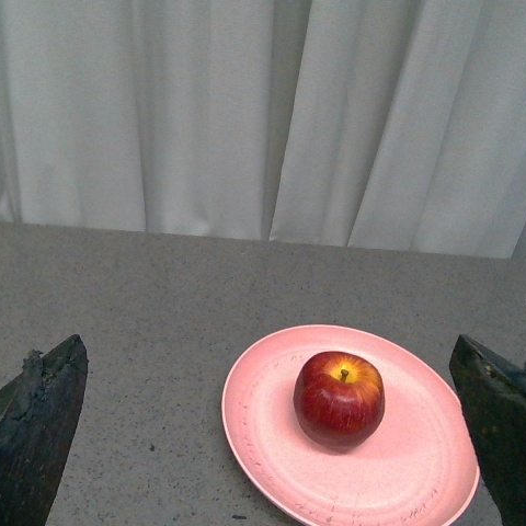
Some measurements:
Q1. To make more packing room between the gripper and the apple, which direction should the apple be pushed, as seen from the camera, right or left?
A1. right

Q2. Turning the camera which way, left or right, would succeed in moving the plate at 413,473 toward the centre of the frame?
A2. right

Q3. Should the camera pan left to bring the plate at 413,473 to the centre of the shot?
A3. no

